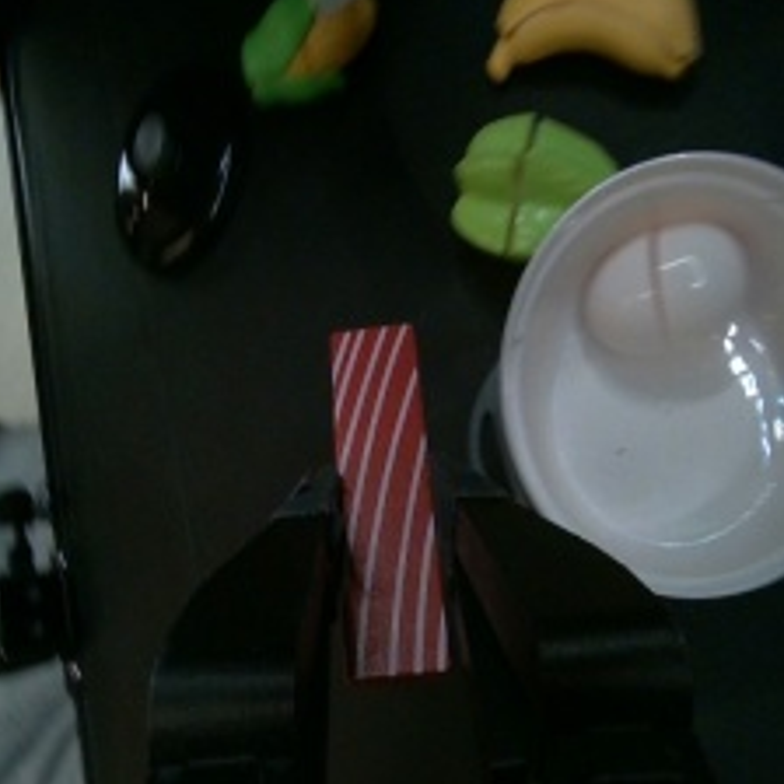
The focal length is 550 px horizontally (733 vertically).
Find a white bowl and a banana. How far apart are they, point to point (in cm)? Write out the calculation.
White bowl: pixel (652, 418), depth ~ 23.0 cm
Banana: pixel (642, 22), depth ~ 23.9 cm
Offset in the image plane ~ 13.1 cm
Depth offset = 23.9 - 23.0 = 0.9 cm
Straight-line distance = sqrt(offset in the image plane**2 + depth offset**2) = sqrt(13.1**2 + 0.9**2) = 13.1 cm
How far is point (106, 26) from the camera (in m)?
0.483
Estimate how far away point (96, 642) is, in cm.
37.1
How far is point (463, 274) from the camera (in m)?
0.282
